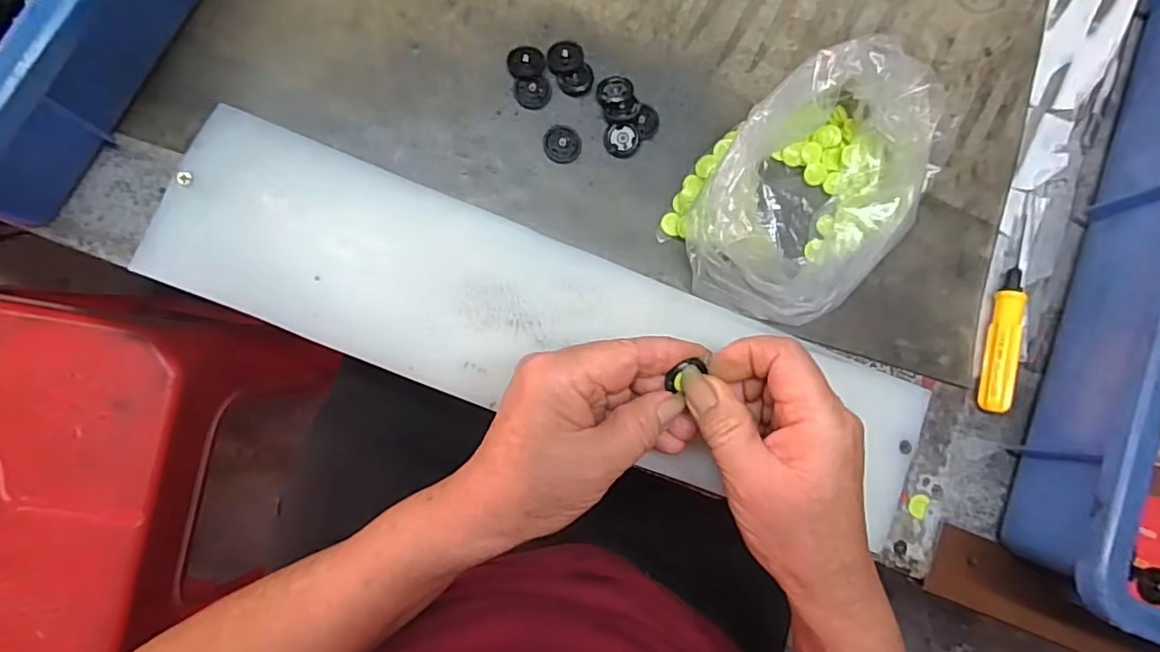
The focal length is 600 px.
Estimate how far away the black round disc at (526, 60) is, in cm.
32.5
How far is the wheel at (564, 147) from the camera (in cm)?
32.4
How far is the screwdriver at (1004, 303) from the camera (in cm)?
34.4
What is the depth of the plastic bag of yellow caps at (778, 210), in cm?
31.1
